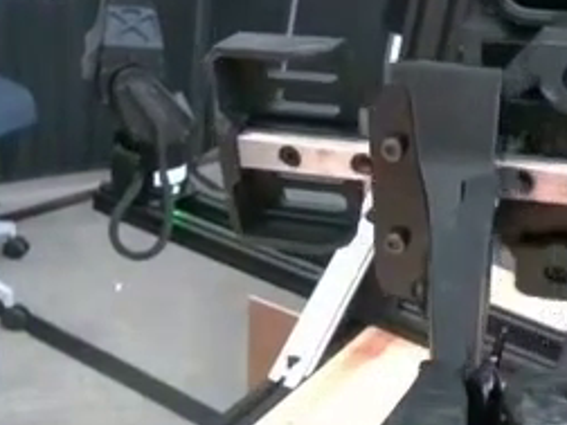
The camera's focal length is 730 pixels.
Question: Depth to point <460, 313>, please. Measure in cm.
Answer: 12

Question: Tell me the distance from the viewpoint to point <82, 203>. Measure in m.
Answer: 2.70

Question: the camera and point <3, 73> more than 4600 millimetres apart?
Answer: No.

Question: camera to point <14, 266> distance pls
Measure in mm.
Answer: 2238

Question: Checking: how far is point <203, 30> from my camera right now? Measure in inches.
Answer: 116

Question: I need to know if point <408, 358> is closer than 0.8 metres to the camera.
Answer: Yes.

